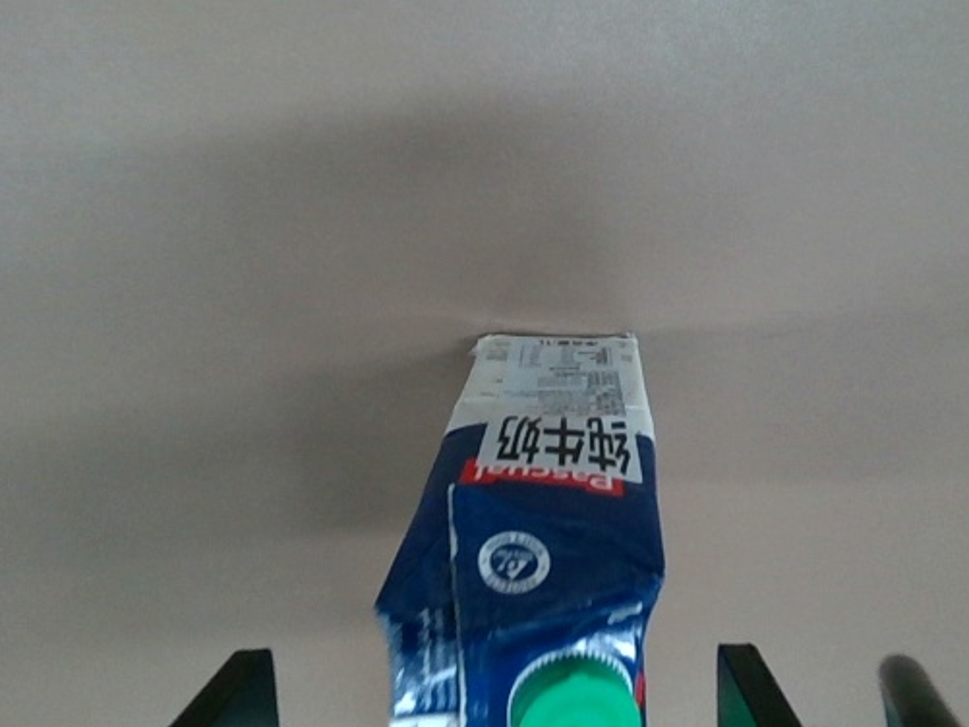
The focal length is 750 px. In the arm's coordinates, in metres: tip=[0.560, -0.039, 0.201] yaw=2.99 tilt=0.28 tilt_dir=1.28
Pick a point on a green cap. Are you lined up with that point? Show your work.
Green cap: pixel (577, 726)
Spot straight below the gripper: (500, 626)
Error right in the picture: about 0.019 m
Error up in the picture: about -0.022 m
Picture right, in the arm's axes = (cos(yaw), sin(yaw)) = (cos(2.99), sin(2.99)) = (-0.989, 0.151)
Picture up, in the arm's axes = (-sin(yaw), cos(yaw)) = (-0.151, -0.989)
Move = error right * picture right + error up * picture up = 0.019 * (-0.989, 0.151) + (-0.022) * (-0.151, -0.989) = (-0.015, 0.025) m
New position = tip + move = (0.560, -0.039) + (-0.015, 0.025) = (0.545, -0.014) m
Distance to move = sqrt((-0.015)^2 + 0.025^2) = 0.029 m
Lined up (within 0.02 m)? 0.029 >= 0.02, so no
